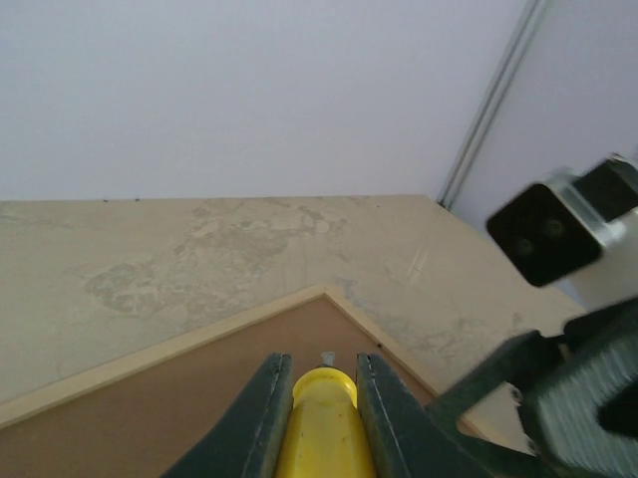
Of pixel column 166, row 277 and pixel column 164, row 385, the one sitting further away is pixel column 166, row 277.
From the camera, pixel column 115, row 180 is more distant than pixel column 192, row 461 by 45.3 centimeters.
In camera coordinates, pixel column 412, row 105 has a depth of 69.2 centimeters.
